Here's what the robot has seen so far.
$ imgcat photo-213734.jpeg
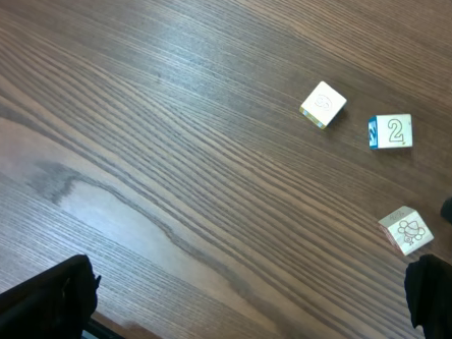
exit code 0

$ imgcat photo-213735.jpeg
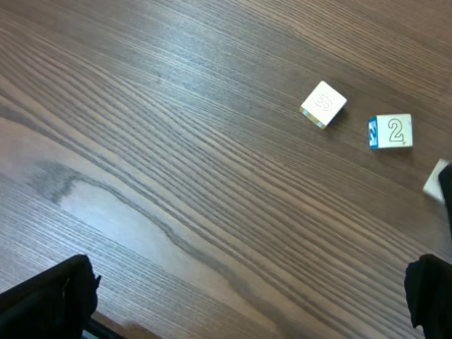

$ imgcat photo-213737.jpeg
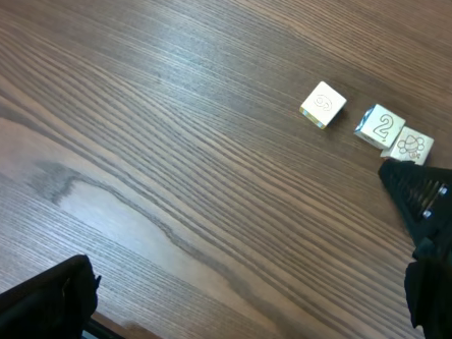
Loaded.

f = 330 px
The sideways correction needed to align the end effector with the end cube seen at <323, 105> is 6.0 cm right.
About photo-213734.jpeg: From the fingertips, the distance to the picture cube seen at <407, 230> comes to 23.7 cm.
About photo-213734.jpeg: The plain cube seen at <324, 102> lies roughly 22.5 cm from the fingertips.
